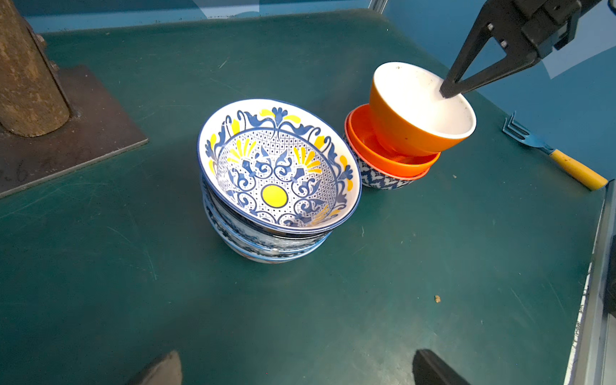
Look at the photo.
closer to viewer pixel (562,24) vs pixel (150,75) - pixel (562,24)
pixel (338,280) depth - 238 mm
depth offset pixel (50,178) relative to pixel (246,237) - 52 mm
camera depth of pixel (388,118) - 247 mm
